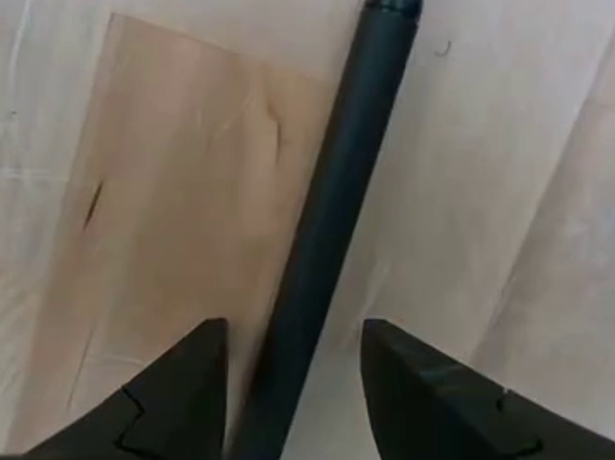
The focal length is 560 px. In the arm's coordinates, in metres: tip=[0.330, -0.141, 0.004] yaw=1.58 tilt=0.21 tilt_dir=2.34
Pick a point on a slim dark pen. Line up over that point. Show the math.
Slim dark pen: pixel (383, 33)
Where the gripper would land: (296, 343)
Gap right in the image ≈ 0.012 m
Gap up in the image ≈ 0.056 m
Image right, in the arm's axes = (cos(yaw), sin(yaw)) = (cos(1.58), sin(1.58)) = (-0.009, 1.000)
Image up, in the arm's axes = (-sin(yaw), cos(yaw)) = (-1.000, -0.009)
Move = gap right × image right + gap up × image up = 0.012 × (-0.009, 1.000) + 0.056 × (-1.000, -0.009) = (-0.056, 0.011) m
Target = tip + move = (0.330, -0.141) + (-0.056, 0.011) = (0.274, -0.130) m
Length of the move = √((-0.056)² + 0.011²) = 0.057 m
Already lined up (within 0.02 m)? 0.057 ≥ 0.02, so no
